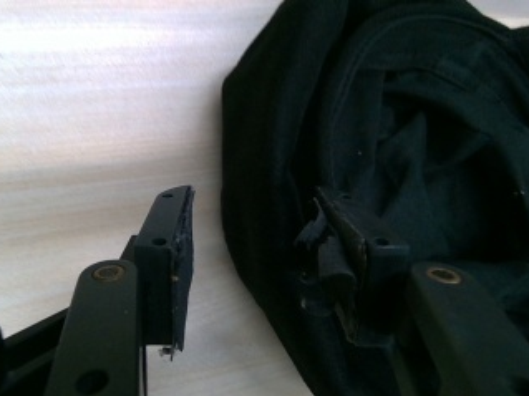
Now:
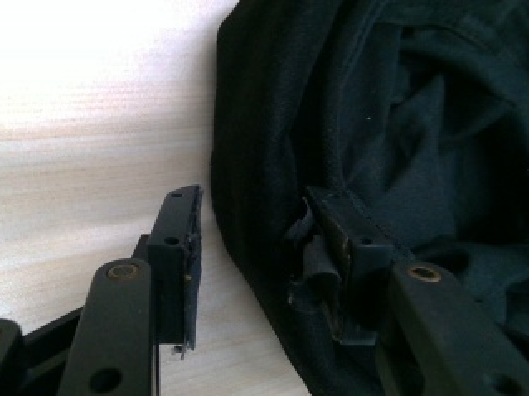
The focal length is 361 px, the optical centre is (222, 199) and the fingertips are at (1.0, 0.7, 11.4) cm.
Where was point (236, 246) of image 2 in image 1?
[249, 270]
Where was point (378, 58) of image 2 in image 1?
[364, 101]
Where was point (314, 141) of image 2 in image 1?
[310, 175]
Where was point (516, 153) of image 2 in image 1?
[501, 178]
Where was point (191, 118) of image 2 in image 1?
[201, 161]
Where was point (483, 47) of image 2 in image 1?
[461, 85]
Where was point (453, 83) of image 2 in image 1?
[433, 120]
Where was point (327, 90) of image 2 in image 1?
[320, 129]
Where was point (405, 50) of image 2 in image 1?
[388, 92]
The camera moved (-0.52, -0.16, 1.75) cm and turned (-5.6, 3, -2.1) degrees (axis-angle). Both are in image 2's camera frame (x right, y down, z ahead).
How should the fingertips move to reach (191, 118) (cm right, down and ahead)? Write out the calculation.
Same point in image 1: (201, 161)
Lens distortion: small
Without the rotation = (201, 161) rotated by (5.6, -3, 2.1) degrees = (184, 123)
Disparity in x = 184 - 191 = -7 px, too small to triangulate
Depth: about 14.3 cm
Right of the camera = (x - centre x) * depth / focal length = (191 - 222) * 14.3 / 361 = -1.2 cm
Down from the camera = (y - centre y) * depth / focal length = (118 - 199) * 14.3 / 361 = -3.2 cm
From the fingertips = (right, down, depth) - fingertips = (-1.2, -3.2, 14.3) - (1.0, 0.7, 11.4) = (-2.2, -3.9, 2.9) cm
If I closed now, would that point be between the fingertips? no
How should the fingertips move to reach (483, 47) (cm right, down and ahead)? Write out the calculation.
Same point in image 1: (461, 85)
Lens distortion: small
Without the rotation = (461, 85) rotated by (5.6, -3, 2.1) degrees = (447, 58)
Disparity in x = 447 - 483 = -36 px
Pixels from centre = 447 - 222 = 225 px
Depth = (focal length * move right - pixels from centre * move ahead) / disparity = (361 * (-0.52) - 225 * 1.75) / (-36) = (-187.72 - 393.75) / (-36) = -581.47 / (-36) = 16.2 cm
Right of the camera = (x - centre x) * depth / focal length = (483 - 222) * 16.2 / 361 = 11.7 cm
Down from the camera = (y - centre y) * depth / focal length = (47 - 199) * 16.2 / 361 = -6.8 cm
From the fingertips = (right, down, depth) - fingertips = (11.7, -6.8, 16.2) - (1.0, 0.7, 11.4) = (10.7, -7.5, 4.8) cm
If I closed now, would that point be between the fingertips? no
